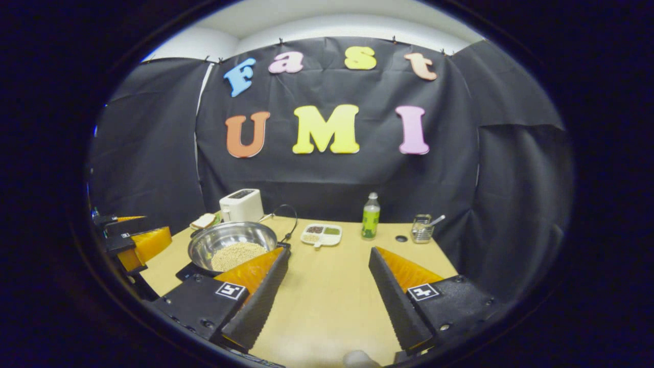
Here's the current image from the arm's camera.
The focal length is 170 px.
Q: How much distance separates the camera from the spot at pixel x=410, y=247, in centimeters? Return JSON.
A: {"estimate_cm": 51.4}
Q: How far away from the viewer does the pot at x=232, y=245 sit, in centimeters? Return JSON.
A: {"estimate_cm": 41.9}
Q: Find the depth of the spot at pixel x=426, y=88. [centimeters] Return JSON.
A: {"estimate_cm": 67.5}
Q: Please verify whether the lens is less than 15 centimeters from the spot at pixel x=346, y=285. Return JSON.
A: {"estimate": false}
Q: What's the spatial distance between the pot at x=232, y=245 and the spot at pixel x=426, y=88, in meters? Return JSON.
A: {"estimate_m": 1.282}
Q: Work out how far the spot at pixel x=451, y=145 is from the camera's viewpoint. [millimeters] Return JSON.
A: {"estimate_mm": 706}
